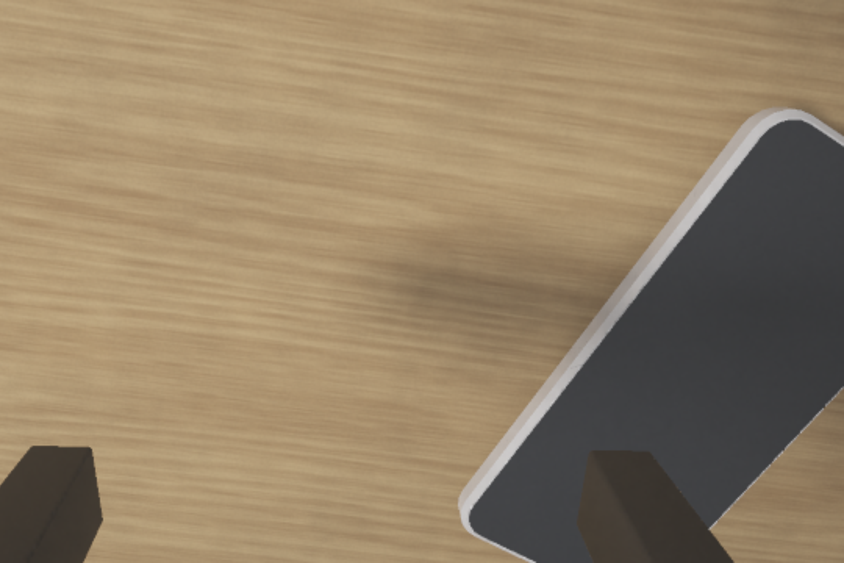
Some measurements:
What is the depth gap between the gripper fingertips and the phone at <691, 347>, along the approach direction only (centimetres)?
8.2 centimetres.
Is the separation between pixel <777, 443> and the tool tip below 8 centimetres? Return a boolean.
False
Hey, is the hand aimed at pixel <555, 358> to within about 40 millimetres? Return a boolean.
False
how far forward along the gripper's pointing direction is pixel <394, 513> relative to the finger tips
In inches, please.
3.5 inches.
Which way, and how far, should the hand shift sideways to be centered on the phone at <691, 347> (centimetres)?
Right: 9.1 centimetres.
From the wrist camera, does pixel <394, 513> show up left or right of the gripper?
Right.
